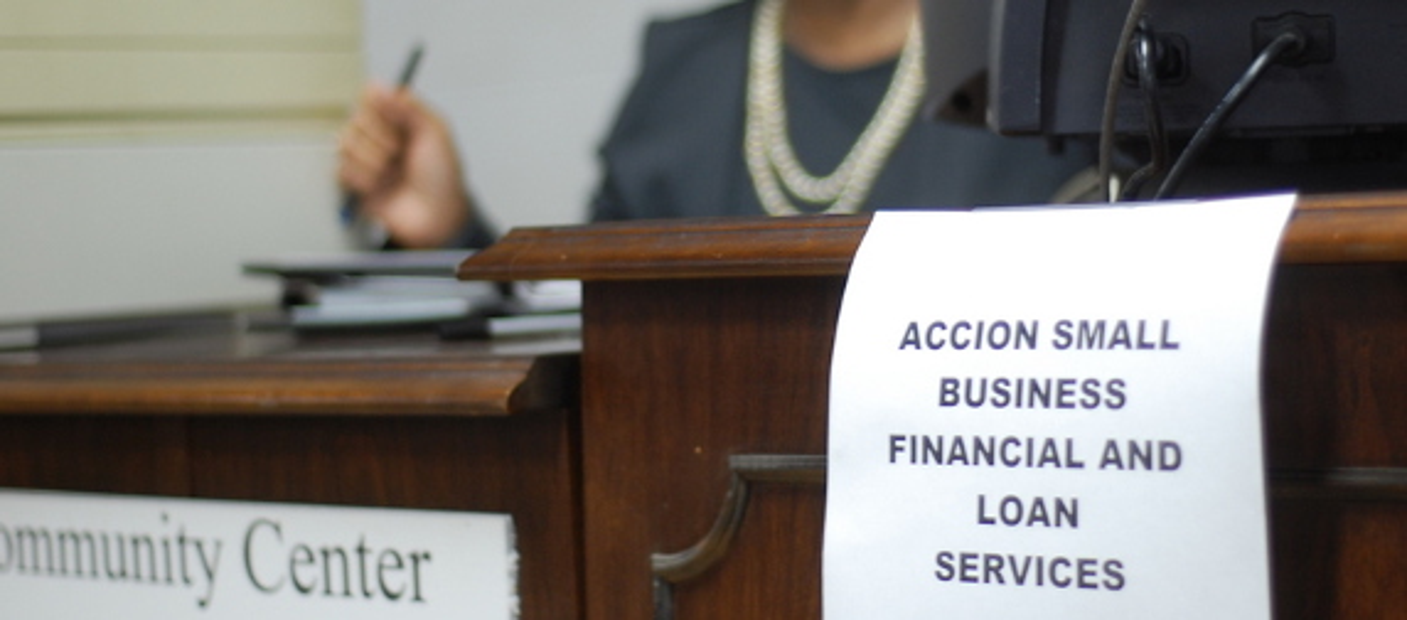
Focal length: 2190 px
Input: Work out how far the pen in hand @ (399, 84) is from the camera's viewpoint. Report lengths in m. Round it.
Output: 1.5
